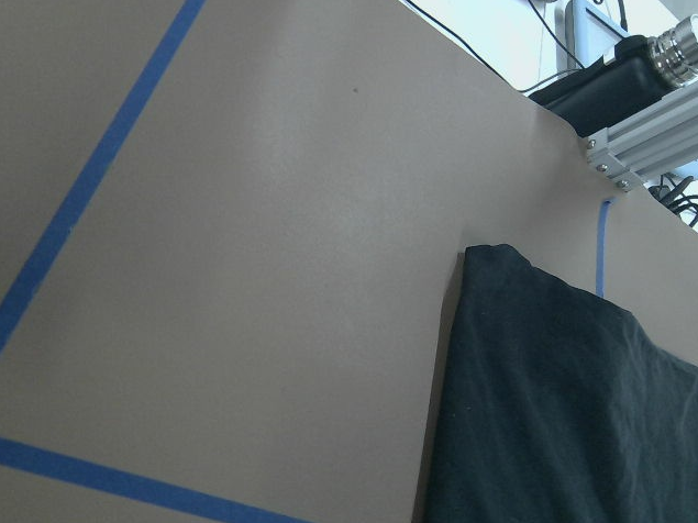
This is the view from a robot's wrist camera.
Estimate how far the surface at (517, 407) lies from the surface at (534, 354) in the physical scene. Roughly is fine. Don't use digits.
Five centimetres
Estimate how far the surface at (14, 501) lies from the surface at (184, 198) in the physical scene. Roughly is fine. Don't use digits.
Sixteen centimetres
Estimate how far the surface at (120, 255) lies from the surface at (355, 408) in the physical scene. Roughly is fine. Don't use digits.
Fifteen centimetres
what depth is the surface at (517, 407) at
Roughly is fine. Don't use digits.
Thirty-six centimetres
